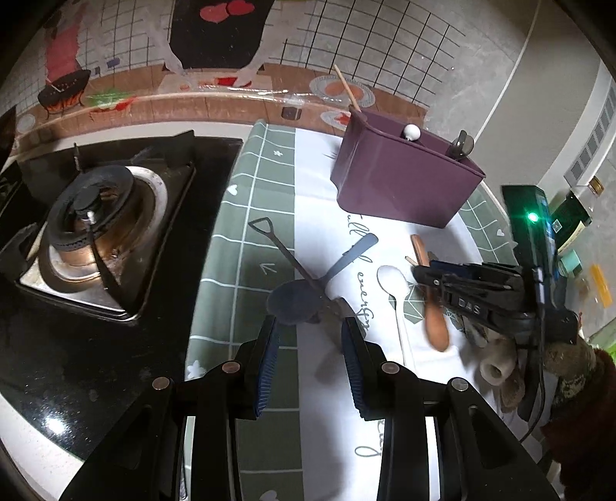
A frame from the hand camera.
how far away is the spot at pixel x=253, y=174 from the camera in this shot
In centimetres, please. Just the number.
26.8

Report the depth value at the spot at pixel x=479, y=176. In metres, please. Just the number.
0.233

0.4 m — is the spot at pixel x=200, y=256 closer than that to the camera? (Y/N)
Y

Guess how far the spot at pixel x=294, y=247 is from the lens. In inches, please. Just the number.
8.9

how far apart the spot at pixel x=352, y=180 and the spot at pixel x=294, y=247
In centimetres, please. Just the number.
9.7

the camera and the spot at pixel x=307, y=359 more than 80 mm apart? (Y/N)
Y

